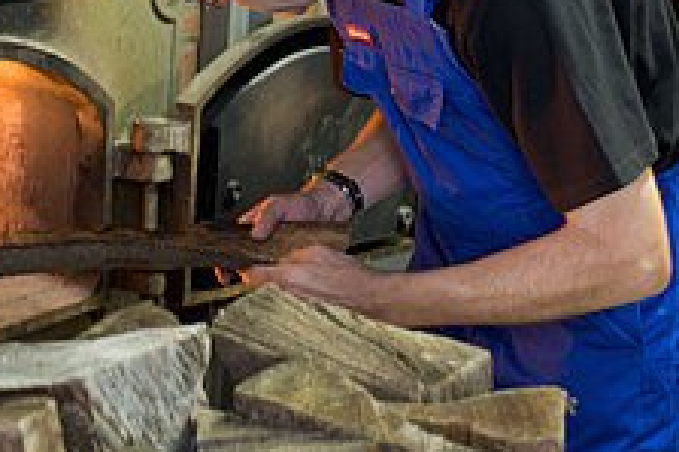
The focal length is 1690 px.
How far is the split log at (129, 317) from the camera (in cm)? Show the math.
Opposite edges: (79, 335), (179, 319)
Physical size: about 12.2 cm
Size in pixels = sqrt((179 - 79)^2 + (335 - 319)^2) = 101 px
Depth = focal length * physical size / size in pixels = 1690 * 12.2 / 101 = 204.1 cm
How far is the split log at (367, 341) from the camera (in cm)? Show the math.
Opposite edges: (211, 355), (490, 355)
Physical size: about 29.4 cm
Size in pixels = 490 - 211 = 279 px
Depth = focal length * physical size / size in pixels = 1690 * 29.4 / 279 = 178.1 cm
